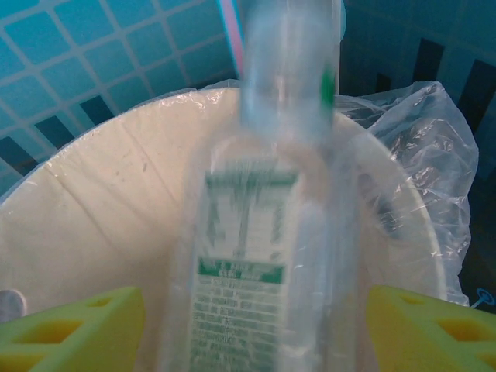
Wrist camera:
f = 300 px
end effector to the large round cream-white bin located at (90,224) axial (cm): 14.6
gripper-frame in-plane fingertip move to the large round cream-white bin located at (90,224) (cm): 13.6 to the left and 6.7 down
